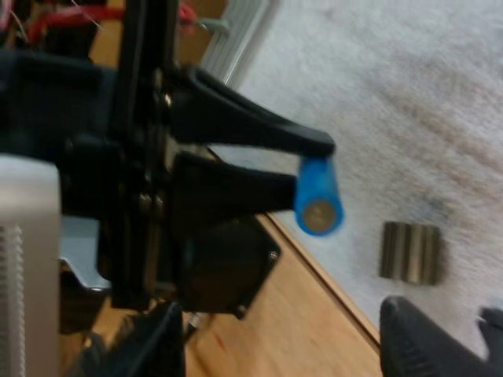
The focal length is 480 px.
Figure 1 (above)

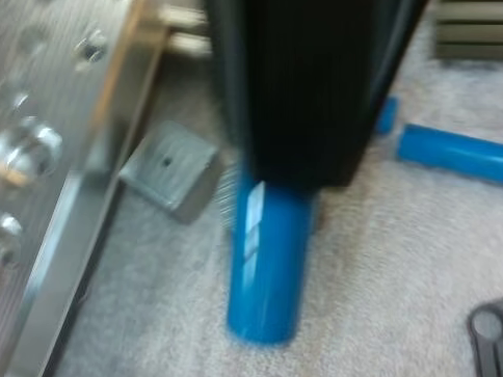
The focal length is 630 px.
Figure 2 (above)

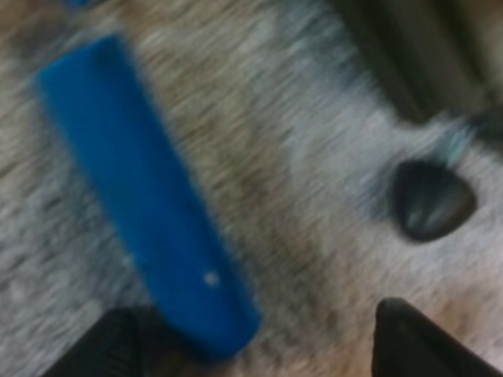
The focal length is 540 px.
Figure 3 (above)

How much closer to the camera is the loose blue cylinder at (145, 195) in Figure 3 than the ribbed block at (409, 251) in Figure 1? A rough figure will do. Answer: 0.23 m
